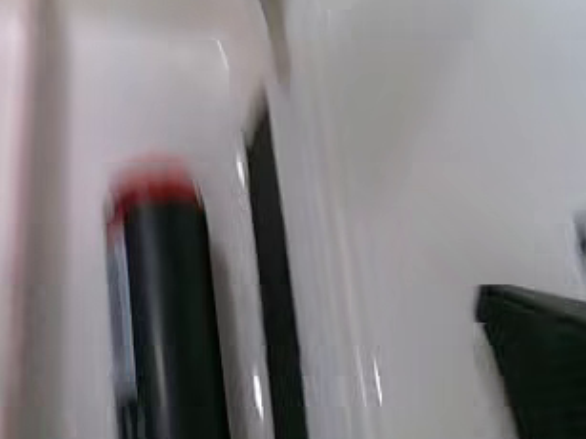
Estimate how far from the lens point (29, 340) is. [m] From the lens, point (29, 340) is about 0.125 meters away.
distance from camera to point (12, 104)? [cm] From the lens, point (12, 104) is about 14.8 centimeters away.
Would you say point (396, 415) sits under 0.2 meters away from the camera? Yes
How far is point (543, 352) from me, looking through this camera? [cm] The depth of point (543, 352) is 9.1 centimeters.
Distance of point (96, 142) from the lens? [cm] Point (96, 142) is at a depth of 14.9 centimeters.
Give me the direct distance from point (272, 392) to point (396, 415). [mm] The 3D distance between point (272, 392) and point (396, 415) comes to 24 millimeters.
